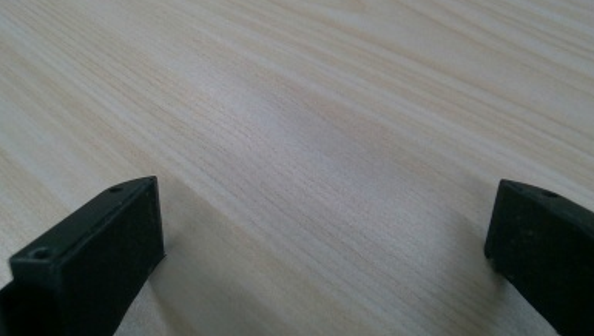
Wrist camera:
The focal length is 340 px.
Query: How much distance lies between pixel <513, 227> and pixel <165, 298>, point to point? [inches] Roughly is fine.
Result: It's about 4 in.
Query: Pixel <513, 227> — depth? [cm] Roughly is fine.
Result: I'd estimate 8 cm.
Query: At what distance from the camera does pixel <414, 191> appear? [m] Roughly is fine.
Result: Somewhere near 0.11 m.
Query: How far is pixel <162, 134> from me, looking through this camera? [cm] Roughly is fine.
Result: Somewhere near 12 cm.
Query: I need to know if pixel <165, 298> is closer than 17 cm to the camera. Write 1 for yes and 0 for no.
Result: 1
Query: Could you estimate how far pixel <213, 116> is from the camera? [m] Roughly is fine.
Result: Looks like 0.12 m.
